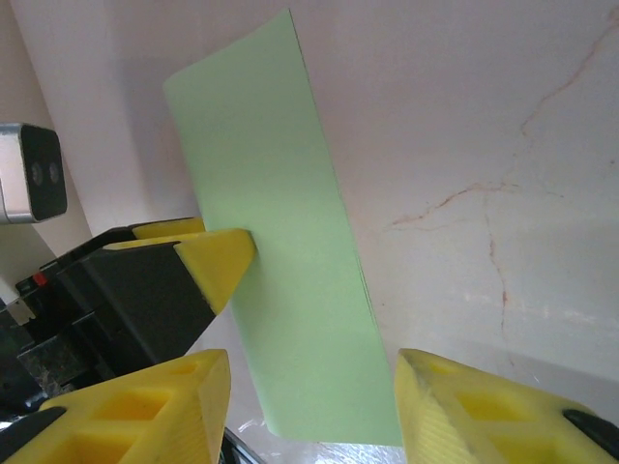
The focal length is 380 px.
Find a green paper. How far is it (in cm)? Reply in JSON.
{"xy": [244, 108], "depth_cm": 18.9}
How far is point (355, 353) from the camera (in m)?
0.182
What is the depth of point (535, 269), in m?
0.107
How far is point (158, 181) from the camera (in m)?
0.315
